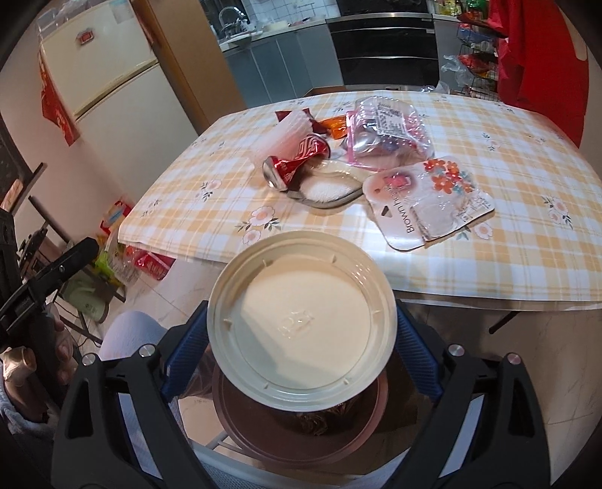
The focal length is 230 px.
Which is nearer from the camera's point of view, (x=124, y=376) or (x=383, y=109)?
(x=124, y=376)

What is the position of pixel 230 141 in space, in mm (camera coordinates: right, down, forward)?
(-188, -263, 552)

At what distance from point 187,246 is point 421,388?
35.7 centimetres

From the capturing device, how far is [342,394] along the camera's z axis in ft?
0.281

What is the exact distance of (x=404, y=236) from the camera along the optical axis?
0.240 meters

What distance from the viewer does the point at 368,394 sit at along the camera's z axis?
274 millimetres

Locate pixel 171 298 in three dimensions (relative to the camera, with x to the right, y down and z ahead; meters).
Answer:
(-0.606, 0.269, 0.936)

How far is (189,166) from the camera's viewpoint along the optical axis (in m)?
0.546

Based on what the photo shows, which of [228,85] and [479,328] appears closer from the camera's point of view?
[479,328]

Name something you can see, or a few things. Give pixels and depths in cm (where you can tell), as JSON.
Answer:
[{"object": "table", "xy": [526, 211]}, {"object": "brown bin", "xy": [301, 425], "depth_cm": 35.6}, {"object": "round cream lid", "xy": [301, 327], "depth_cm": 11.1}]

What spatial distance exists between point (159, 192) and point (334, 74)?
2.003m

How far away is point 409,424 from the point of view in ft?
1.235

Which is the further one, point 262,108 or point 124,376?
point 262,108

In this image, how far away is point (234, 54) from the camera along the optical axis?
1047 mm

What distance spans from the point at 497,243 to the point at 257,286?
0.260m

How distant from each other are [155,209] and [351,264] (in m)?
0.508

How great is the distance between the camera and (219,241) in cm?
32.2

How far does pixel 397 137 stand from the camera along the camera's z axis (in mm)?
259
